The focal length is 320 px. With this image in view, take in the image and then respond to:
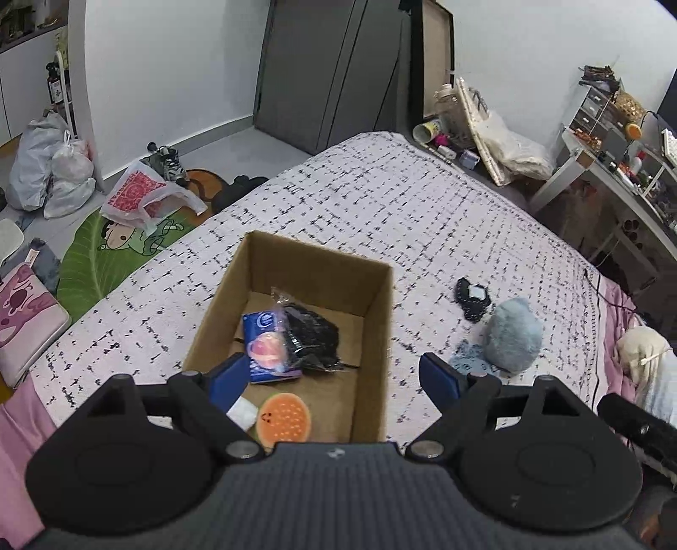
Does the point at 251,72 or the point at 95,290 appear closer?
the point at 95,290

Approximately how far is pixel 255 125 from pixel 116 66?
36.58 inches

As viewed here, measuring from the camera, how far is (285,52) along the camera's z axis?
3.974ft

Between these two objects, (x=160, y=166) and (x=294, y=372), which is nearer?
(x=294, y=372)

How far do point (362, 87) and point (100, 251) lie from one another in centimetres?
120.5

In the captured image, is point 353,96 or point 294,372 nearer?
point 294,372

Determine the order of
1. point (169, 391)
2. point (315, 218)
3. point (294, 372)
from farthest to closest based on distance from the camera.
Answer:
point (315, 218)
point (294, 372)
point (169, 391)

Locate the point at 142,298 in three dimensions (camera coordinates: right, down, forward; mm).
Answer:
(-223, 18, 317)

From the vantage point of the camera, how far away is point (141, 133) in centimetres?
101.9

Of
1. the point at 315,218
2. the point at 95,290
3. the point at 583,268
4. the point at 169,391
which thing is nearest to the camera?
the point at 169,391

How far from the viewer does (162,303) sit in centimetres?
32.3

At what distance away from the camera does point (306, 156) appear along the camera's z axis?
1487 mm

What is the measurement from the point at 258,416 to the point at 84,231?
1105 mm

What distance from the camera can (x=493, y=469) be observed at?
0.161 feet

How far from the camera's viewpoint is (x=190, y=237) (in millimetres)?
393

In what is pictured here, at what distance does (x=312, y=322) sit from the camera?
1.030 ft

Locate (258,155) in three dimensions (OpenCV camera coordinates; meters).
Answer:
(-0.367, -0.611, 1.402)

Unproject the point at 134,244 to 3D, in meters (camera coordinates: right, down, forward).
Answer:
(-0.675, -0.128, 0.901)

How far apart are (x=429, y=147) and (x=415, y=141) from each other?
0.045m

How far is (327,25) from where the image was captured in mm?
1029

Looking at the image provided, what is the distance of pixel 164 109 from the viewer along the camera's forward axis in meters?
1.043

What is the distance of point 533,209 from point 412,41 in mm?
608

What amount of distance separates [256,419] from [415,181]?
1.765 feet
